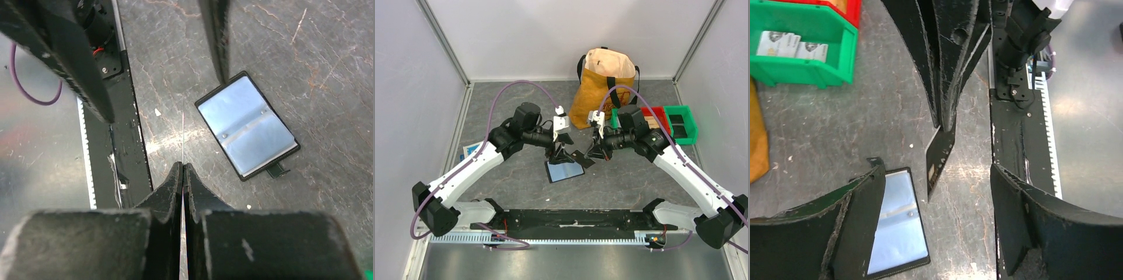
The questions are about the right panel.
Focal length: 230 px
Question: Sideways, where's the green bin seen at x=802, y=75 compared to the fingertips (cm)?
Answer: 23.5 cm left, approximately.

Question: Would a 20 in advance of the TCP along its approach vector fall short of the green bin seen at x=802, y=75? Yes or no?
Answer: No.

